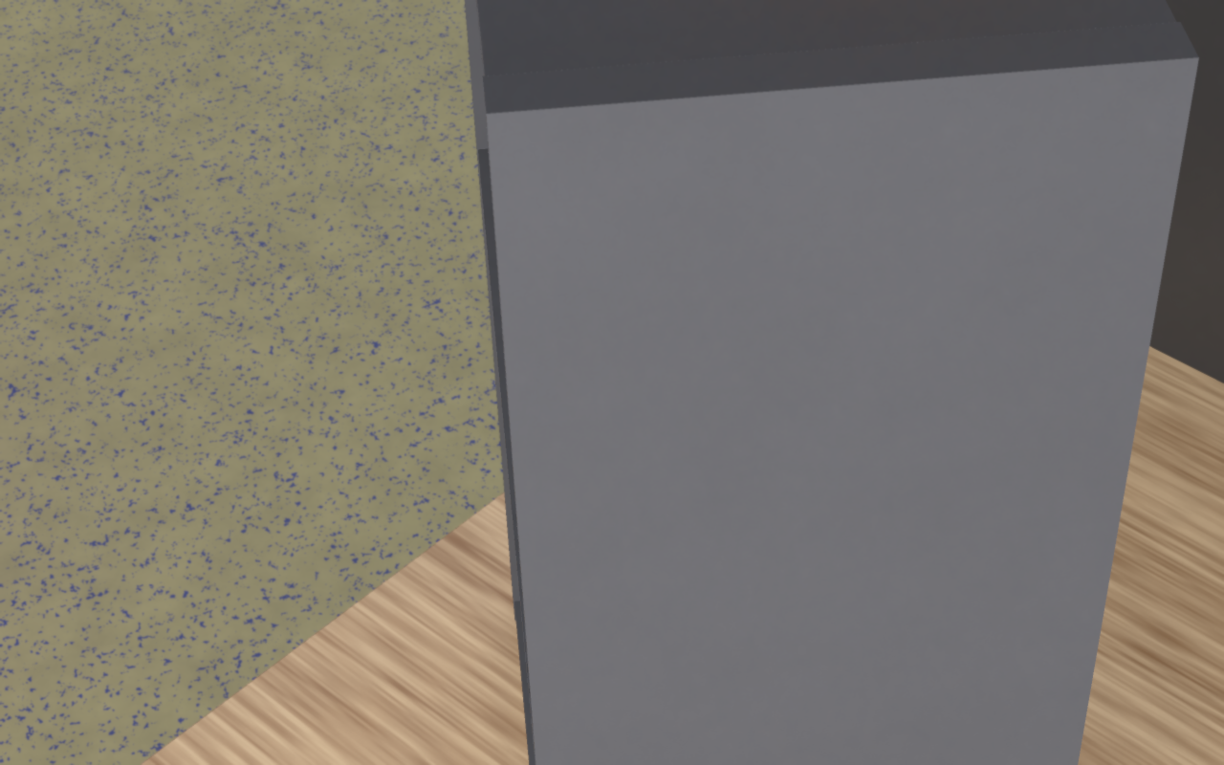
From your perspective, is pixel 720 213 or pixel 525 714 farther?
pixel 525 714

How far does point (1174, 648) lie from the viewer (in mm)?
1083

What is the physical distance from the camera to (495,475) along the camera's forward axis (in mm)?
2475

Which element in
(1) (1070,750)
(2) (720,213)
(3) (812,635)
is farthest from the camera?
(1) (1070,750)

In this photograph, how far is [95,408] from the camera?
2573 mm

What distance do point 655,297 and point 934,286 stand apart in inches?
2.52

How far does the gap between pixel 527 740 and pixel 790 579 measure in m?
0.473

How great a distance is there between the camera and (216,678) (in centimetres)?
227.1

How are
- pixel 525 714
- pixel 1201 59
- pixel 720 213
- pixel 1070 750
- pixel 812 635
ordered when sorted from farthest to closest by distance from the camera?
pixel 1201 59, pixel 525 714, pixel 1070 750, pixel 812 635, pixel 720 213

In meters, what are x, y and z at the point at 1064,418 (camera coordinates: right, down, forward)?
(0.109, 0.009, 0.554)

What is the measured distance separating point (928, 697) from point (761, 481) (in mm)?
99

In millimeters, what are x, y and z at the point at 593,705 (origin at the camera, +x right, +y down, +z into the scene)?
(-5, 85, 607)

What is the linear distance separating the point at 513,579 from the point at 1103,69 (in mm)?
640

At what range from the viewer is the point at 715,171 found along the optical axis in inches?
19.47

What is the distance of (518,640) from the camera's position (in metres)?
1.079

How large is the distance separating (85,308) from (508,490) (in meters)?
1.758

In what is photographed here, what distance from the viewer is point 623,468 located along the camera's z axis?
0.550 metres

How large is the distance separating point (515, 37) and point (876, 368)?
11.6 centimetres

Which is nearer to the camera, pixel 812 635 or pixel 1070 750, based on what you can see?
pixel 812 635

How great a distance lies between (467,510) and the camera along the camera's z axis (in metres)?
2.437

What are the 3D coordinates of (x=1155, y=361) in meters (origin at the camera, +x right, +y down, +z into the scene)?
(0.292, -0.011, 1.235)

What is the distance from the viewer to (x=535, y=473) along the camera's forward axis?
54.9cm
